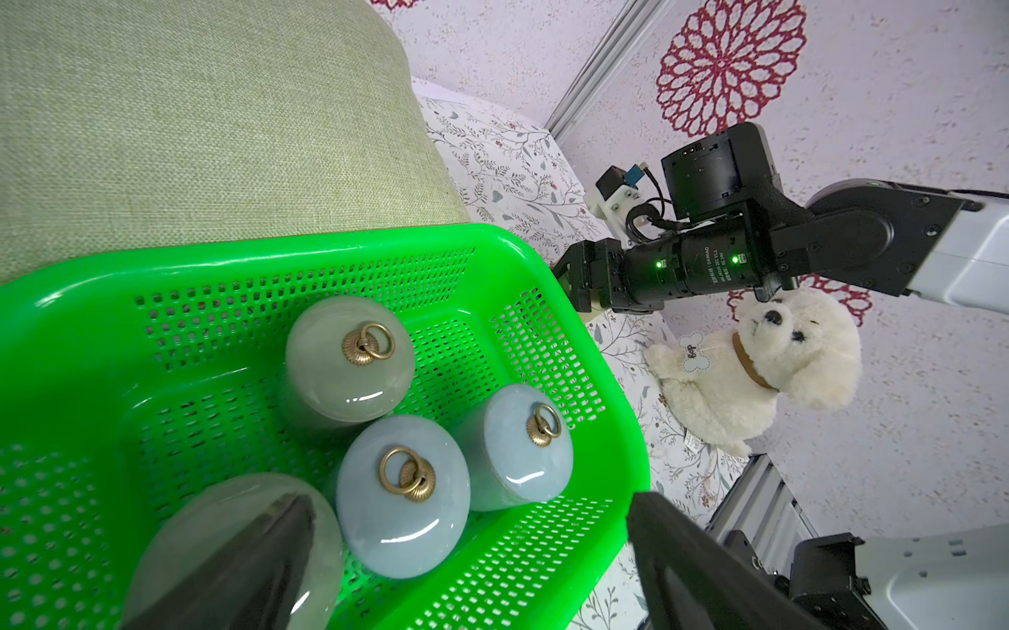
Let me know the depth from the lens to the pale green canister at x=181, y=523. I'd say 14.5 centimeters.
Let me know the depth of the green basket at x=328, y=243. I'd say 23.5 centimeters.
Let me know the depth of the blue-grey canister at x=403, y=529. I'd say 18.0 centimeters.
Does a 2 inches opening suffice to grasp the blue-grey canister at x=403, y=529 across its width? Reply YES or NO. NO
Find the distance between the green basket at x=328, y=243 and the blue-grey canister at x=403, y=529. I get 16.9 centimeters.
